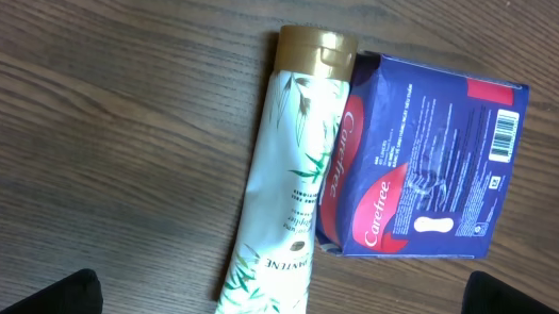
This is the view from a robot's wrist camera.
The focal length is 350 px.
<question>If the tube were picked up and set down at the box seen at x=411, y=197, which way would it have moved across the image: left or right?</question>
<answer>right</answer>
<question>Hey, if I want the gripper to line up with the tube, should it head down or up in the picture?</question>
<answer>down</answer>
<question>Which direction in the image, down or up, should the tube be moved toward the box seen at x=411, y=197?</question>
<answer>up</answer>
<question>Does pushing the gripper 130 millimetres ahead make its fingertips overshoot the tube?</question>
<answer>yes</answer>
